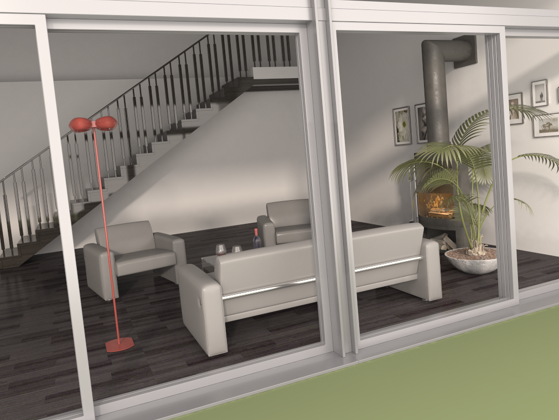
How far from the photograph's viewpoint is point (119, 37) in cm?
986

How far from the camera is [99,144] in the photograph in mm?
8933

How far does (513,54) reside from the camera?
5.53 metres

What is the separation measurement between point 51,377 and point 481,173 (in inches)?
193

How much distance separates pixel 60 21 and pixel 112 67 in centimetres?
782

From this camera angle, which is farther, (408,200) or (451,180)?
(408,200)

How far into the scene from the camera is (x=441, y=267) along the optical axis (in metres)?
5.37

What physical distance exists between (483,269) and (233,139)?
6.19 m

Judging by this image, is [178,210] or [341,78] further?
[178,210]

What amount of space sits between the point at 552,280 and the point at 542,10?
2.28 m

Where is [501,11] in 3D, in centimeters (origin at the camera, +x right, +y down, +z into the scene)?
(170, -152, 369)

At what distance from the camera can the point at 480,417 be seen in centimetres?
250

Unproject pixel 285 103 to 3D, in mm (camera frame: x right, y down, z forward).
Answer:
(135, -2259, 10317)

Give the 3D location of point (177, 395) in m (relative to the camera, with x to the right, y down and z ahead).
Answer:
(-0.61, 1.11, 2.97)

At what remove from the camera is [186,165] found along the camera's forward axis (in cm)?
959

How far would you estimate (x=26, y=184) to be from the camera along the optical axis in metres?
8.52

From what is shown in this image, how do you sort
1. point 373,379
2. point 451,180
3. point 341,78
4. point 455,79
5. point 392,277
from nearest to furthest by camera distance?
point 373,379 → point 392,277 → point 451,180 → point 455,79 → point 341,78

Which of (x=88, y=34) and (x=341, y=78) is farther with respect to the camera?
(x=88, y=34)

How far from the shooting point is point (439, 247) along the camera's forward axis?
612 centimetres

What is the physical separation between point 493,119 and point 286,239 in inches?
119

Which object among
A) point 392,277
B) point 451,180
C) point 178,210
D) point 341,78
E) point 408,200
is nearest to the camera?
point 392,277

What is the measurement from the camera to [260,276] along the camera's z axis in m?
3.64

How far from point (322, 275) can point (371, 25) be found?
5.62 ft
